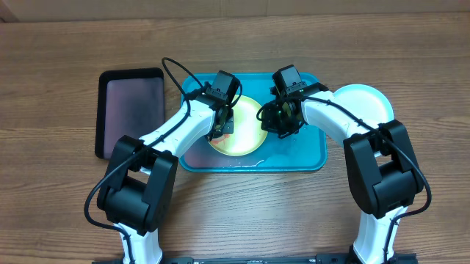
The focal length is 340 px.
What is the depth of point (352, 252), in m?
0.71
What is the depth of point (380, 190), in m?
0.50
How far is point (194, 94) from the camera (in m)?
0.66
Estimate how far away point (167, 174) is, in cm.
46.9
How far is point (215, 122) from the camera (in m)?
0.68
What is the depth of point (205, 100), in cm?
64.9
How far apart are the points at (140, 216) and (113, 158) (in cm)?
9.3
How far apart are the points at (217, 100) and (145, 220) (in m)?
0.28
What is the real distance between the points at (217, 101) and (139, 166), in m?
0.21
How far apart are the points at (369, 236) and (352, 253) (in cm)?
12.5
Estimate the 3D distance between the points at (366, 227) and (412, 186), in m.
0.14
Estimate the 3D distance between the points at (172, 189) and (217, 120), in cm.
21.5
